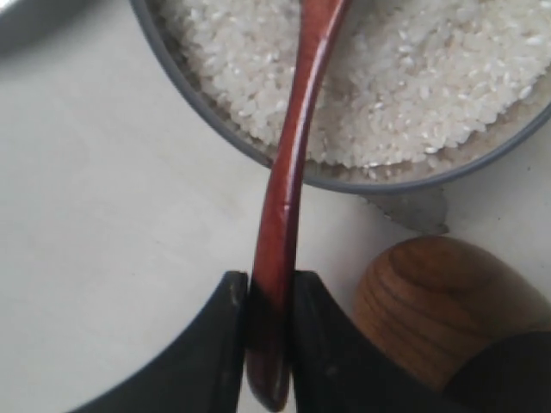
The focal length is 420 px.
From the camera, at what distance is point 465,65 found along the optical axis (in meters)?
0.133

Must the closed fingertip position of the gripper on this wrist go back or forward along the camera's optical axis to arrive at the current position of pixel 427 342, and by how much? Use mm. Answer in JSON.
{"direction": "forward", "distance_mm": 23}

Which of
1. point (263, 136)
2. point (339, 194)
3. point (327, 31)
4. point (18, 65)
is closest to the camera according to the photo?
point (327, 31)

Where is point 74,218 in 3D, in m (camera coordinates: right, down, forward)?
(-0.083, 0.013, 0.178)

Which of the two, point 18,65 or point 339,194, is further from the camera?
point 339,194

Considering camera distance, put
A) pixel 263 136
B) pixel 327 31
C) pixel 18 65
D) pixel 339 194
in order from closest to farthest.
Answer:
pixel 327 31, pixel 263 136, pixel 18 65, pixel 339 194

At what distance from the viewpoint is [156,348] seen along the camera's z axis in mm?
202

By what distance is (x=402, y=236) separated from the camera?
0.205 metres

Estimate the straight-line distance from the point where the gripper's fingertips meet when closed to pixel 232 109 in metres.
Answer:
0.057

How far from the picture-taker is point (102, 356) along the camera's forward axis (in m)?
0.198

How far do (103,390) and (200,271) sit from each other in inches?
2.97

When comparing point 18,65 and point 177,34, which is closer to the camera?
point 177,34

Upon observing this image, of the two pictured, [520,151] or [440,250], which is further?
[520,151]

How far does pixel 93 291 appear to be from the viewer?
0.188 meters

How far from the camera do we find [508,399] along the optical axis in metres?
0.126

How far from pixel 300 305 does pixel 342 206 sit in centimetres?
10.4

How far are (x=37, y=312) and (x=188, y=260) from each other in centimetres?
6.9

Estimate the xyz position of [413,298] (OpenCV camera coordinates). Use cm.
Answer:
(5.1, 4.1, 15.7)

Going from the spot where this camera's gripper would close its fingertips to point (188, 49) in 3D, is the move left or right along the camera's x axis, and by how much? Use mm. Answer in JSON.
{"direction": "left", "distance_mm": 23}

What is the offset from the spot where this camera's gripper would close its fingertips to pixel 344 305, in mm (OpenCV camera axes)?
(36, 26, 91)

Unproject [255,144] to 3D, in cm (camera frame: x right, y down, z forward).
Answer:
(-0.5, -1.3, 12.2)

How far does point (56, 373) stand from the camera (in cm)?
19.7

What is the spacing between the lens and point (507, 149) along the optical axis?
0.421ft

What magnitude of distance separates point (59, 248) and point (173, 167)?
0.194ft

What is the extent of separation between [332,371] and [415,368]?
0.087m

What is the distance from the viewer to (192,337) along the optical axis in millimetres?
82

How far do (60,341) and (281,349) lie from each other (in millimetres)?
137
